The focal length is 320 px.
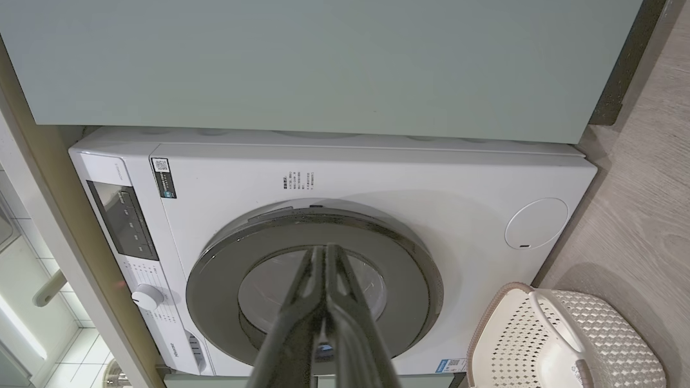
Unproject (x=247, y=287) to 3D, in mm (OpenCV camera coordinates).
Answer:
(-192, 184, 601)

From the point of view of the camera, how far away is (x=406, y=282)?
57.4 centimetres

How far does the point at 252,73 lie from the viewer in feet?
1.294

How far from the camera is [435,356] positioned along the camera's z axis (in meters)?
0.773

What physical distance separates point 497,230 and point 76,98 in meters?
0.681

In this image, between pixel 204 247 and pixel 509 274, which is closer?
pixel 204 247

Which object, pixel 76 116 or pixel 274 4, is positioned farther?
pixel 76 116

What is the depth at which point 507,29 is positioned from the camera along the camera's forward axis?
1.324 ft

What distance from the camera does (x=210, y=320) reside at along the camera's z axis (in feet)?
1.976

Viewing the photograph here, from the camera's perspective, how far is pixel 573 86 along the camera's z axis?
0.451 metres

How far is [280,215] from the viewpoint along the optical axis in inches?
18.85

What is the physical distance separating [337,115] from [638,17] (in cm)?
41.0

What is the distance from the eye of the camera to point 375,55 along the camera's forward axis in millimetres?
401

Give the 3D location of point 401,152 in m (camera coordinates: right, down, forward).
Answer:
(0.084, -0.061, 0.483)

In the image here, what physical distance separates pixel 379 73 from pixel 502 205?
1.002ft

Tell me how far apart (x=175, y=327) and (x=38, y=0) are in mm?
623

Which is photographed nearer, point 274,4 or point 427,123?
point 274,4
